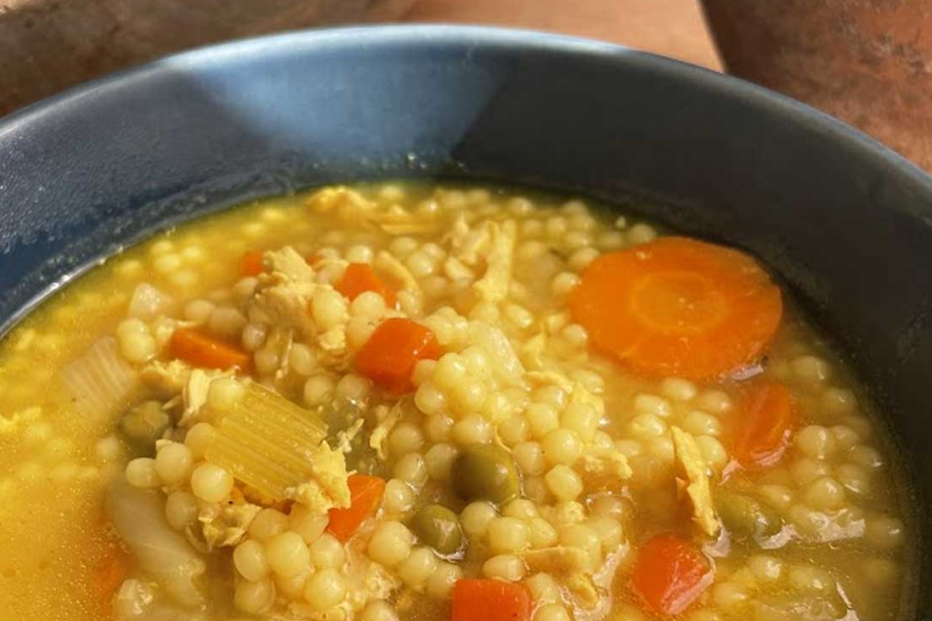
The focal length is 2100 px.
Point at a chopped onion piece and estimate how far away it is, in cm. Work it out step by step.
Location: (155, 541)
Opposite edges: (114, 483), (200, 603)
Span in pixels = √((200 - 114)² + (603 - 483)²) = 148 px
Real span ≈ 1.8 cm
Distance = focal length × real span / span in pixels = 2100 × 1.8 / 148 = 25.5 cm
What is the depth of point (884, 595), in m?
0.26
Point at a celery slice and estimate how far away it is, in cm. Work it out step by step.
Location: (268, 443)
Opposite edges: (220, 419), (313, 466)
Span in pixels = √((313 - 220)² + (466 - 419)²) = 104 px
Real span ≈ 1.3 cm
Distance = focal length × real span / span in pixels = 2100 × 1.3 / 104 = 26.2 cm
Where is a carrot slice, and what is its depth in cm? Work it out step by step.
Location: (679, 309)
Opposite edges: (569, 301), (780, 314)
Span in pixels = √((780 - 569)² + (314 - 301)²) = 211 px
Real span ≈ 3.0 cm
Distance = focal length × real span / span in pixels = 2100 × 3.0 / 211 = 29.9 cm
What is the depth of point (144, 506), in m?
0.27
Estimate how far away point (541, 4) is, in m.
0.41
